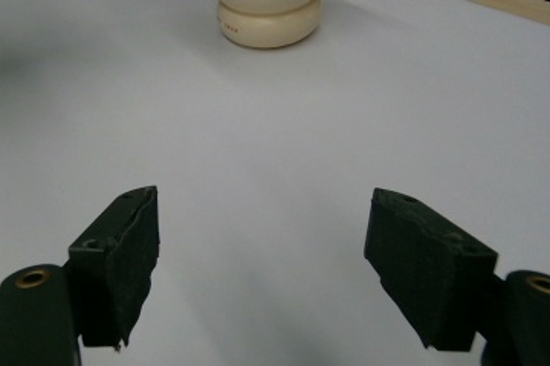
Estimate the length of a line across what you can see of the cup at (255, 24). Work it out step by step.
Physical size ≈ 9.4 cm
Opposite edges: (219, 24), (318, 24)
Apparent size = 318 − 219 = 99 px
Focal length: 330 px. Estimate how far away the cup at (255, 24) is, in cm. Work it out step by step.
Depth = focal length × physical size / apparent size = 330 × 9.4 / 99 = 31.3 cm
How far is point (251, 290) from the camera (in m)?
0.18
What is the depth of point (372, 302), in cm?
16.9
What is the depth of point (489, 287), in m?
0.07
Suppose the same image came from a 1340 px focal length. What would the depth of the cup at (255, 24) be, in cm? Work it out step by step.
Depth = focal length × physical size / apparent size = 1340 × 9.4 / 99 = 127.2 cm
